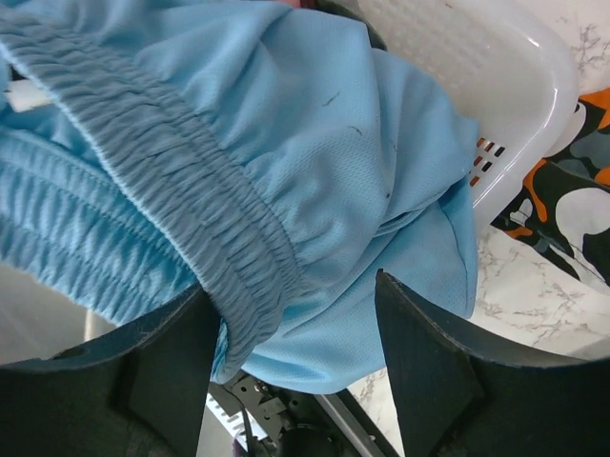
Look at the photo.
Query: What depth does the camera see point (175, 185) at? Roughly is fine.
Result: 5 inches
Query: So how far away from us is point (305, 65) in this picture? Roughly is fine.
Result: 6 inches
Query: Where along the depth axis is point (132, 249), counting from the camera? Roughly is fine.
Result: 6 inches
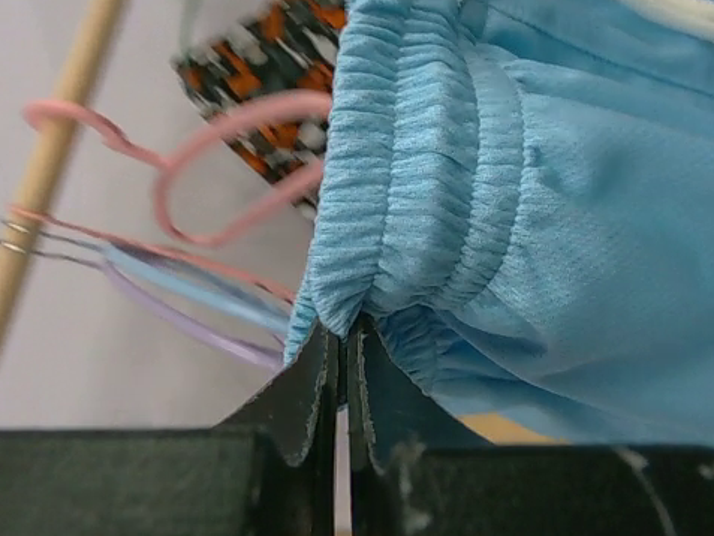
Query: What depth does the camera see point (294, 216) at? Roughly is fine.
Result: 33 inches
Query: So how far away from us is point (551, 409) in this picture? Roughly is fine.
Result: 7 inches
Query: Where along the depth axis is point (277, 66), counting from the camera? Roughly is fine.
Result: 24 inches
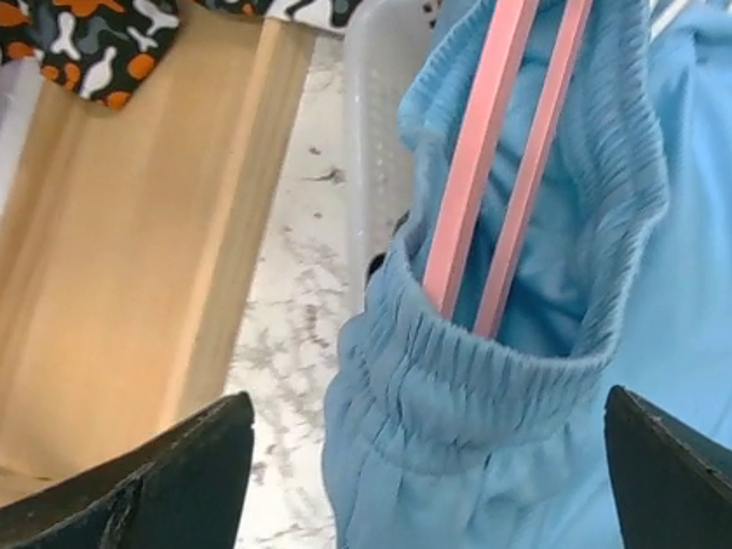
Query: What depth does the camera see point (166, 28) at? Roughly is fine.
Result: 26 inches
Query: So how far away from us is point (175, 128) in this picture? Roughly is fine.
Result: 25 inches
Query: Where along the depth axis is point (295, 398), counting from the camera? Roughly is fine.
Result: 21 inches
